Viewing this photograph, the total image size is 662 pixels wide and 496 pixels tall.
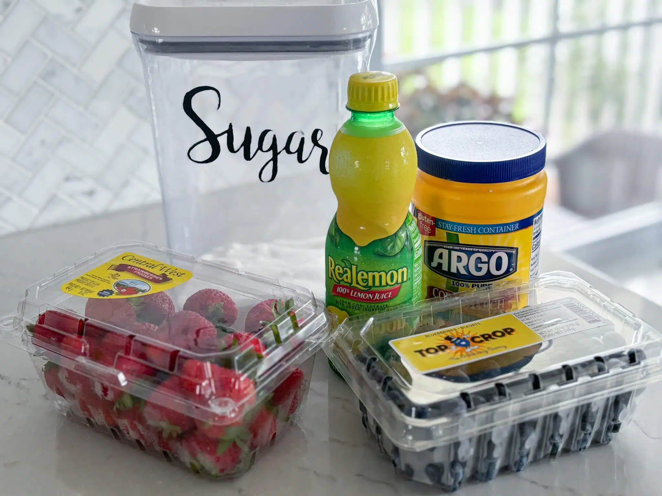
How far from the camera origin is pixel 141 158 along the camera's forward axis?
1.17 meters

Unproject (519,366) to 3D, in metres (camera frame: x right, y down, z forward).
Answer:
(0.16, 0.10, 0.60)

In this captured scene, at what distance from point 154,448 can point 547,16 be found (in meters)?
2.28

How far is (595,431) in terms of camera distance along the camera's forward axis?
64 centimetres

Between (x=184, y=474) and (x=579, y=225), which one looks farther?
(x=579, y=225)

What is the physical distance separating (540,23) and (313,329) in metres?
2.26

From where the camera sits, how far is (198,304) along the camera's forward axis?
68 centimetres

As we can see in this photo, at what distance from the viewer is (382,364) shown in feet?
2.02

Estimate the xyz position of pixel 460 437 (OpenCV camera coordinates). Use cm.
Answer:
(11, 15, 56)

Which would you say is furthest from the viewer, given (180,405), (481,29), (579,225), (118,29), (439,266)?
(481,29)

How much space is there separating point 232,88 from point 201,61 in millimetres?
47

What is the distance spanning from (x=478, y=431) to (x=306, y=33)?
1.46 feet

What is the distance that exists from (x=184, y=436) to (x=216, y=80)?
0.42m

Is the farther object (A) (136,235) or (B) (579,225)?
(B) (579,225)

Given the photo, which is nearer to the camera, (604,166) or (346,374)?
(346,374)

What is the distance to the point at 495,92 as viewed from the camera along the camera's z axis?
2660mm

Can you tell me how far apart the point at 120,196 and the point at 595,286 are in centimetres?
78

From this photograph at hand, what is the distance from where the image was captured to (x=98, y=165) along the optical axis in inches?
45.0

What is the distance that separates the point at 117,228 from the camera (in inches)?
45.4

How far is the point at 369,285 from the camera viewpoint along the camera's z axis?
2.27 ft

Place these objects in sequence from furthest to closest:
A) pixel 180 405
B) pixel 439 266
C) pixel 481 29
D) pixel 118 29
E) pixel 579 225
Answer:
pixel 481 29 > pixel 579 225 > pixel 118 29 > pixel 439 266 > pixel 180 405

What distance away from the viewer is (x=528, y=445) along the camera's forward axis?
0.61 meters

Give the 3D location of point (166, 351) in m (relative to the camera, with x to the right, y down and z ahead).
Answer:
(-0.14, 0.09, 0.59)
